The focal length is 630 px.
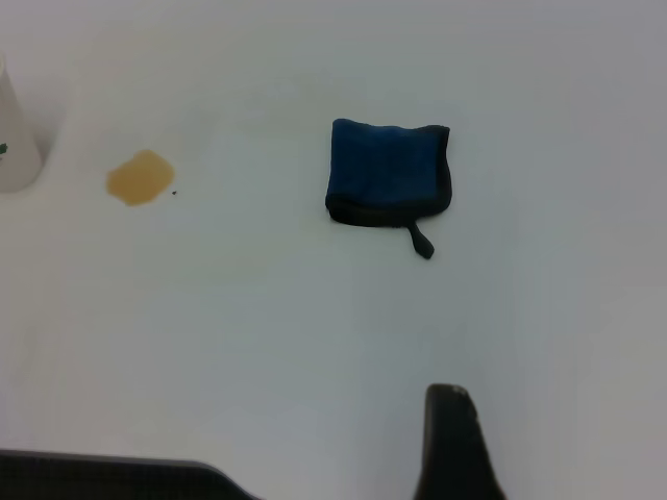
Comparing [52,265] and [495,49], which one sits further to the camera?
[495,49]

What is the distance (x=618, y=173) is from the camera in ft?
1.913

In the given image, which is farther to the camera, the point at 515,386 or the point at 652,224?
the point at 652,224

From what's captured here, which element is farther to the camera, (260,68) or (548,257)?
(260,68)

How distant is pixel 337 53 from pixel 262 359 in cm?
36.9

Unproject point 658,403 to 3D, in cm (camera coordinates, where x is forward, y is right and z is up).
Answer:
(46.1, 23.8, -10.7)

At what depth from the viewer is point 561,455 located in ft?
1.449

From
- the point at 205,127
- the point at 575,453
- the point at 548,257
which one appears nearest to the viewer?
the point at 575,453

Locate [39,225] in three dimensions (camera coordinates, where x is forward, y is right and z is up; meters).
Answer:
(0.578, -0.261, 0.027)

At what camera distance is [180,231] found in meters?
0.567

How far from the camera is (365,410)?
46.7cm

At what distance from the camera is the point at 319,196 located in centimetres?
58.4

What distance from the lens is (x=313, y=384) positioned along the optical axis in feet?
1.575

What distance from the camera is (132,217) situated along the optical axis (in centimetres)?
57.9

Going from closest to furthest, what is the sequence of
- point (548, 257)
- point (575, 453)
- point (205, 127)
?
1. point (575, 453)
2. point (548, 257)
3. point (205, 127)

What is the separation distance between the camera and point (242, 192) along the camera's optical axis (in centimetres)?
59.0

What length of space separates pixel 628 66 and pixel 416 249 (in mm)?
327

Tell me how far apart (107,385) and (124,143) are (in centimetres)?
25.7

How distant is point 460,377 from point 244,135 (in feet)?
1.043

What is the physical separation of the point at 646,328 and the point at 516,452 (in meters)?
0.150

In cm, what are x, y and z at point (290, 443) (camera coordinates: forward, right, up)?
(45.6, -2.7, -13.5)

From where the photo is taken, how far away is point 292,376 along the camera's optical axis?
0.485 metres

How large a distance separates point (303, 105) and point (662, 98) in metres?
0.358
